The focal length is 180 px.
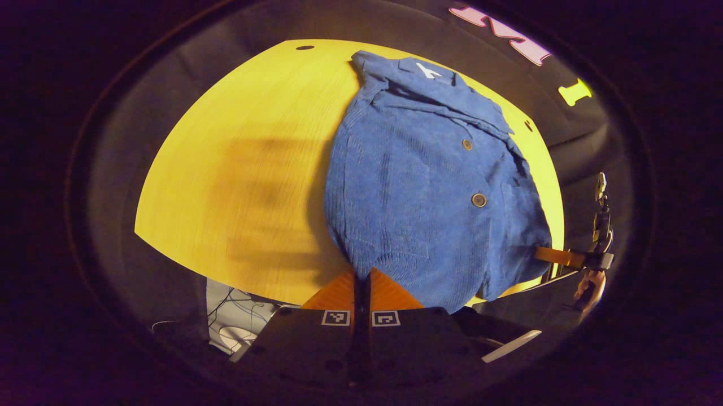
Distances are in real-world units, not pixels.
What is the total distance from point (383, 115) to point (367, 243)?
0.584 ft

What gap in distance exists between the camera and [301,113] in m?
0.201

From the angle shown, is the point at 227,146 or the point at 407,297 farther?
the point at 227,146

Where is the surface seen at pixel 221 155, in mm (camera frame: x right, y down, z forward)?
(-186, -80, 178)

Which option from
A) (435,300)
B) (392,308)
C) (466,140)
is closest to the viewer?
(392,308)

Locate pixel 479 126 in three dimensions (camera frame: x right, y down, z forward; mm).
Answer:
(195, -153, 221)

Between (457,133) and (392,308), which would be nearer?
(392,308)

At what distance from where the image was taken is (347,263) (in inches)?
6.82

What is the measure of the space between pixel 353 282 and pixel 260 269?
110 millimetres

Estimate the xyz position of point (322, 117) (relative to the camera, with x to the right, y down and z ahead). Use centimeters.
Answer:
(-5.0, -13.2, 20.2)

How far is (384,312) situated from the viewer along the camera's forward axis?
7.6 cm

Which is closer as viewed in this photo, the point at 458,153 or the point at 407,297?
the point at 407,297

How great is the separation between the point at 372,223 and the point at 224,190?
17.9 cm

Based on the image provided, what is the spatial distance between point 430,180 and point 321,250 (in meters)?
0.148

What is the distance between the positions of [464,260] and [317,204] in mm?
176

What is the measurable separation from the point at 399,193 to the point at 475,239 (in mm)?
113

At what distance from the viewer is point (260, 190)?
17.7 centimetres

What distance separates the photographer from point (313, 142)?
7.62 inches

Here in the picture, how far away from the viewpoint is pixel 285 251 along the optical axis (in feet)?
0.553

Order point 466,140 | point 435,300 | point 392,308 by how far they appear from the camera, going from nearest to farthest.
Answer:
point 392,308 → point 435,300 → point 466,140

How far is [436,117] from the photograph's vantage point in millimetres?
218

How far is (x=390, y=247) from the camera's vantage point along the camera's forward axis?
160 millimetres

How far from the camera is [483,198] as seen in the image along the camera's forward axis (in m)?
0.195
